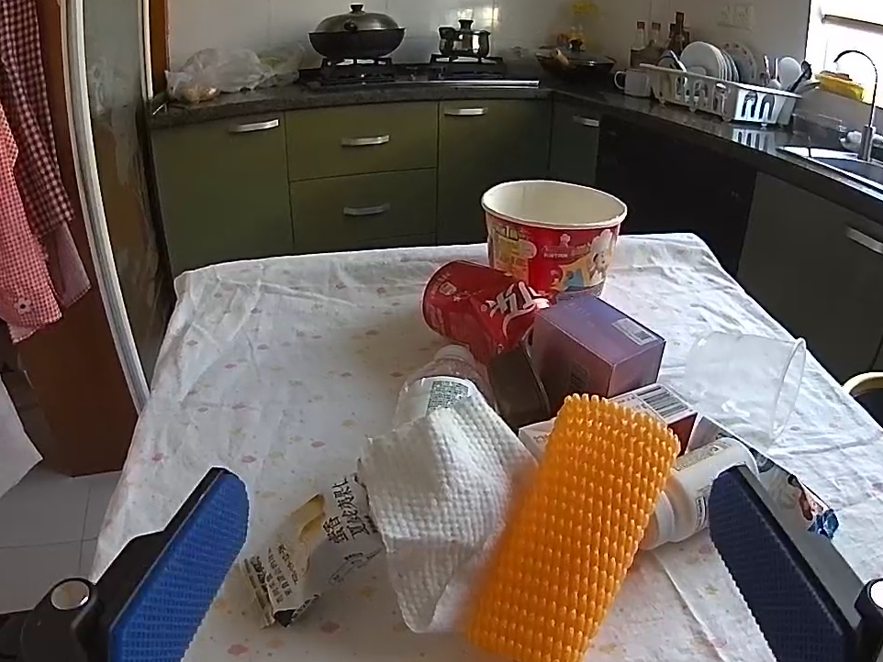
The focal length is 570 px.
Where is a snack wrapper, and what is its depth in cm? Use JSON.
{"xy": [305, 555], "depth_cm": 24.9}
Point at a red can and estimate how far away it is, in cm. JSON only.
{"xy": [477, 303], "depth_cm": 43.1}
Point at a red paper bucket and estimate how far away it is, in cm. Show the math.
Position in the image: (553, 234)
Endpoints: (484, 216), (610, 257)
Size in the image = sqrt((610 - 484)^2 + (257 - 216)^2) = 133 px
Real size ≈ 11.9 cm
Depth = focal length * real size / size in the image = 570 * 11.9 / 133 = 51.0 cm
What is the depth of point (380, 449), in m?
0.255
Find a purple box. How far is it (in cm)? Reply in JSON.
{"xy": [595, 344], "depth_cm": 35.4}
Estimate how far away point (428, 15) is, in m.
1.957
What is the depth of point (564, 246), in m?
0.472
